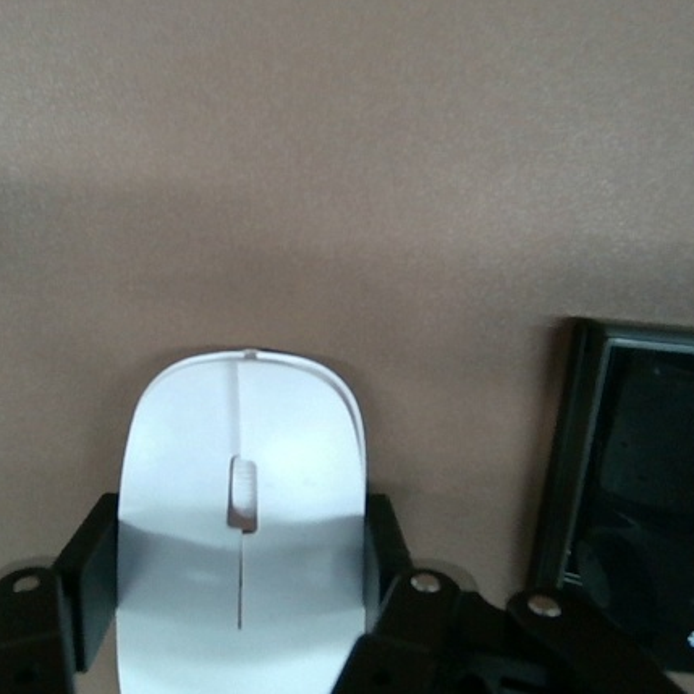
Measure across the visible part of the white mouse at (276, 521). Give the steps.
True span ~ 5.4 cm
Endpoints: (120, 521), (363, 521)
Apparent span = 363 - 120 = 243 px
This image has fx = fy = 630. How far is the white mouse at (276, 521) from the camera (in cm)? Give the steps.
Depth = focal length * true span / apparent span = 630 * 5.4 / 243 = 14.0 cm
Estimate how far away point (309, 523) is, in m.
0.138
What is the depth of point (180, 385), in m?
0.141
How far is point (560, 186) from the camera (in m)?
0.145
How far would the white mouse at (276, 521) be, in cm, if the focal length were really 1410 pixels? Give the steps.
Depth = focal length * true span / apparent span = 1410 * 5.4 / 243 = 31.3 cm
